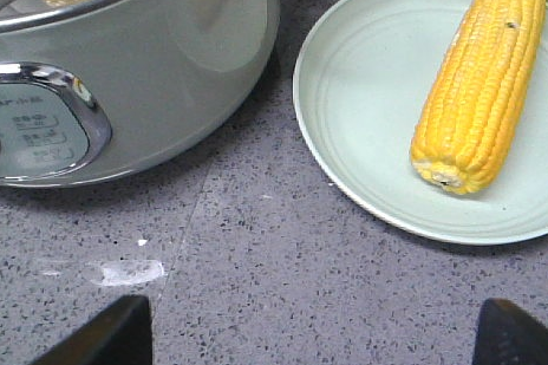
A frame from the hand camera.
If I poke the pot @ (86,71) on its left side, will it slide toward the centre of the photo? yes
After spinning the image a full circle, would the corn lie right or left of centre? right
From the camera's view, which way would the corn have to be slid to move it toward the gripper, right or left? left
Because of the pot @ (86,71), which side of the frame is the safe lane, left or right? right
